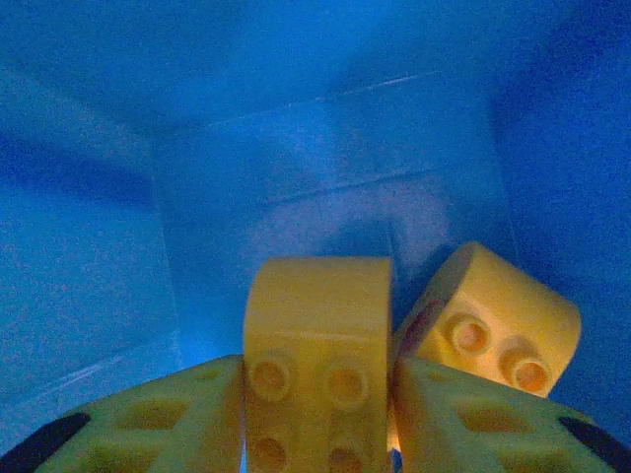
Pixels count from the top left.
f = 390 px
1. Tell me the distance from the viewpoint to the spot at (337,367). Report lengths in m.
0.078 m.
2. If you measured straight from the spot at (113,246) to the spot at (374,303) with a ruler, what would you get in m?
0.079 m.
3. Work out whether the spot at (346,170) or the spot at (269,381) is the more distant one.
The spot at (346,170).
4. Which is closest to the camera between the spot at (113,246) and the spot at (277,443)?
The spot at (277,443).
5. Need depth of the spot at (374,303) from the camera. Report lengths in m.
0.084 m.
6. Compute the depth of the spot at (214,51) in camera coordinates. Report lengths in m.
0.096 m.
